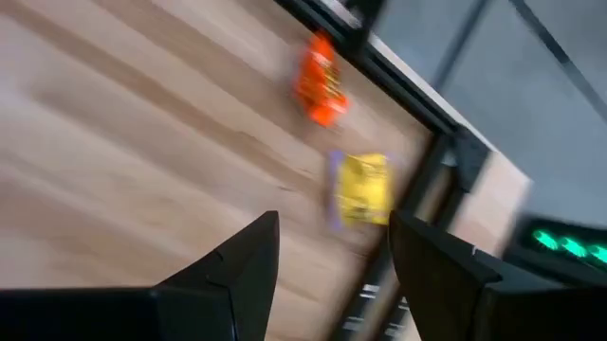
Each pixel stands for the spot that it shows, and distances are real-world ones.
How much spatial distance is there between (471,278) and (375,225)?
284 millimetres

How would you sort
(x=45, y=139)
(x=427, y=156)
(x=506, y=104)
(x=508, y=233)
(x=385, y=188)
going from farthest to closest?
(x=506, y=104), (x=508, y=233), (x=427, y=156), (x=385, y=188), (x=45, y=139)

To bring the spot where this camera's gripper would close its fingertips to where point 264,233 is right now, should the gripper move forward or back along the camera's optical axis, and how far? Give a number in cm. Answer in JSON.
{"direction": "back", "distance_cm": 2.5}

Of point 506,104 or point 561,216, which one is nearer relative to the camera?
point 506,104

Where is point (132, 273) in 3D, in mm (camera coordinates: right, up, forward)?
(-148, -86, 255)

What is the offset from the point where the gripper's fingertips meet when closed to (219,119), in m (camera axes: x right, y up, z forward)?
(-0.090, 0.063, 0.163)

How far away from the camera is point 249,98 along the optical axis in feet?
0.921

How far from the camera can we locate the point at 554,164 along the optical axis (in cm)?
183.2

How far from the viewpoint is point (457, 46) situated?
4.919ft

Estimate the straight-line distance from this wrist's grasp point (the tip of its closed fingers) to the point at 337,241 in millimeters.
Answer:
223

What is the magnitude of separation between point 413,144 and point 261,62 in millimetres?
189

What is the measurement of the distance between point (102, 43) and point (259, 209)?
18.6 centimetres

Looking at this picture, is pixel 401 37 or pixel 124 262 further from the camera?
pixel 401 37

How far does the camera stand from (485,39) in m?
1.564

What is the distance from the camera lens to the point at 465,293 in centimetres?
6.3

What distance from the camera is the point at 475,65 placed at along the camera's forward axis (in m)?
1.550

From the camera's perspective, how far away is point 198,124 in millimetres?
266

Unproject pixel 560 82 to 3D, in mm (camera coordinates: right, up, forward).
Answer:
(1490, 521, 1811)

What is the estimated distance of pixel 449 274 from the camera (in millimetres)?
69

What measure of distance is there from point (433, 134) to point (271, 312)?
26.5 centimetres

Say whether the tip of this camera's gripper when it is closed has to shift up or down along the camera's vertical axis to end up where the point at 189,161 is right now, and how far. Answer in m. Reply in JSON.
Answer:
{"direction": "up", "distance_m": 0.026}

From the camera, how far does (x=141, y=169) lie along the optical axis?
0.829ft

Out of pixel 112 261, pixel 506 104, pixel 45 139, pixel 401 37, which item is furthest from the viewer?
pixel 506 104

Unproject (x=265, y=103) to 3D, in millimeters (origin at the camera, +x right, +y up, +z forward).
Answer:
(-41, 62, 286)

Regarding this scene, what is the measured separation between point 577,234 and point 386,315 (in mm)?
1599

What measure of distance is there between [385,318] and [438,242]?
30.1cm

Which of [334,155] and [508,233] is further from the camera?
[508,233]
